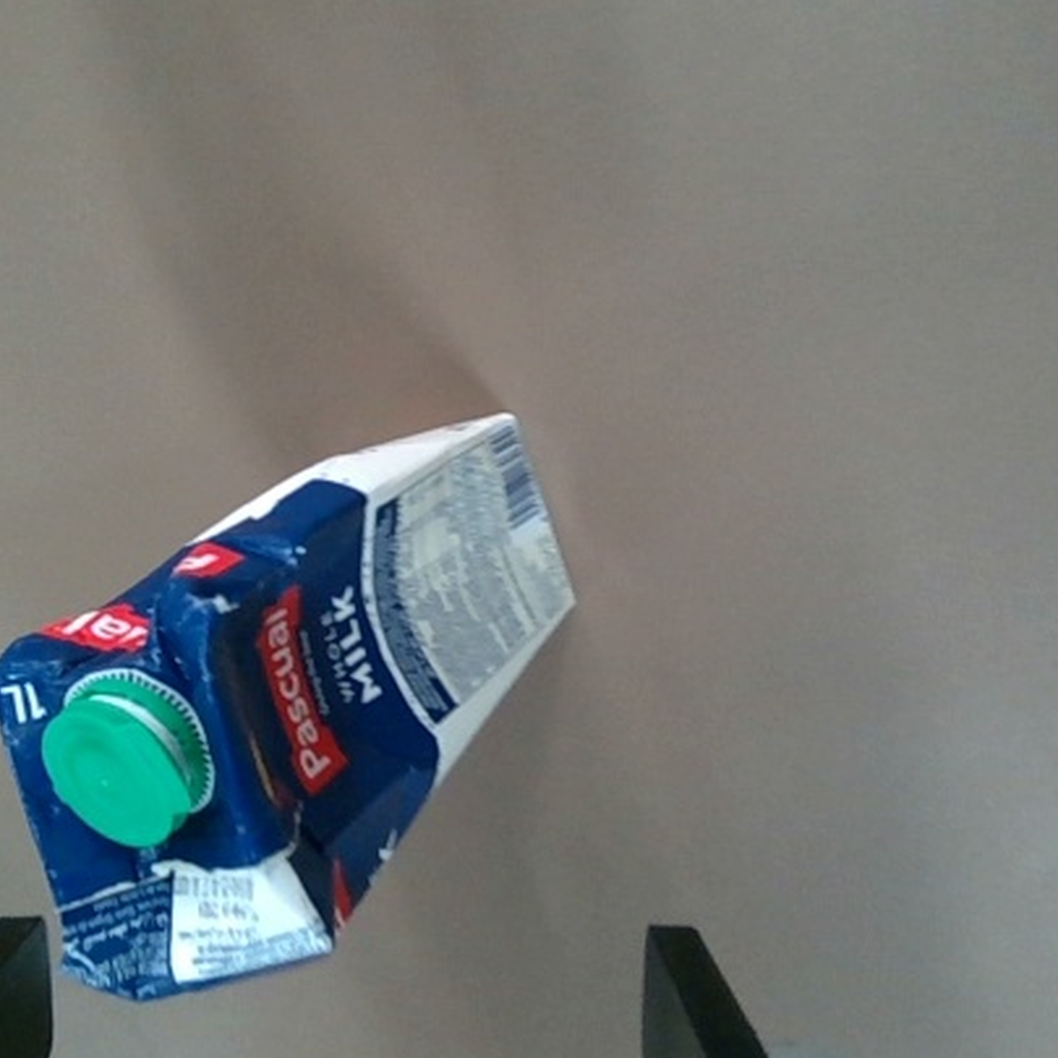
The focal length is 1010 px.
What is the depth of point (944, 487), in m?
0.30
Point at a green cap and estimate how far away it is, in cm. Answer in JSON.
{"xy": [124, 748], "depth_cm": 18.2}
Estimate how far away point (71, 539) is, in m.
0.42
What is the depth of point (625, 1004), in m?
0.40
